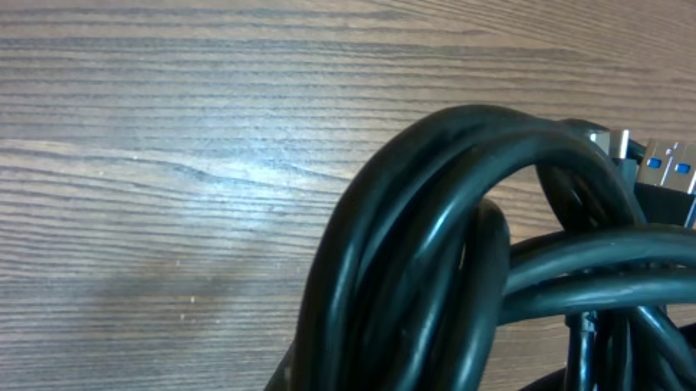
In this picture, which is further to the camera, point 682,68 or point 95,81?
point 682,68

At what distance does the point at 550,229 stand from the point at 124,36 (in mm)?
330

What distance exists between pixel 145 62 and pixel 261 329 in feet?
0.566

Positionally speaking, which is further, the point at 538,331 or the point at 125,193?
the point at 538,331

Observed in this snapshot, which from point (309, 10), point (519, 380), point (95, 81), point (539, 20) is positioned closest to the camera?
point (95, 81)

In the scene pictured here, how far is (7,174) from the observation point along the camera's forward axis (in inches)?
9.68

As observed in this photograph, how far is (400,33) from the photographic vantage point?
1.113ft

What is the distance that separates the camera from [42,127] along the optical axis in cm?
25.4

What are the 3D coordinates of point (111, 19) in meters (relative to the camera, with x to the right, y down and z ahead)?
(-0.137, -0.102, 0.271)

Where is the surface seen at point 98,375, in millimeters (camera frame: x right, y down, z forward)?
(-133, 97, 251)

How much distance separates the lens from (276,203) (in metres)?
0.294

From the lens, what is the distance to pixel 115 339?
0.838 feet

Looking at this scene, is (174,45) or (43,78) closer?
(43,78)

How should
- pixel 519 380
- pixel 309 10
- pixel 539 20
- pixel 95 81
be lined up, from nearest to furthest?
pixel 95 81 → pixel 309 10 → pixel 519 380 → pixel 539 20

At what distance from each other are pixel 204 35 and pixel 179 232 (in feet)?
0.399

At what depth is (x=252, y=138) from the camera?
0.293m

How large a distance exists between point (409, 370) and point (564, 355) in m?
0.351

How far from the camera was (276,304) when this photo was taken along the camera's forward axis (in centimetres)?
28.8

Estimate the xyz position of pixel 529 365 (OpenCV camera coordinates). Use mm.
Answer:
(138, 129, 349)

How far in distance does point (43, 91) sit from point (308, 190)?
157 millimetres

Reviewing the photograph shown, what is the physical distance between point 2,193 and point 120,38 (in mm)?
106

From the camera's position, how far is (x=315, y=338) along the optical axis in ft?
0.228

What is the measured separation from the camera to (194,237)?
27.5cm
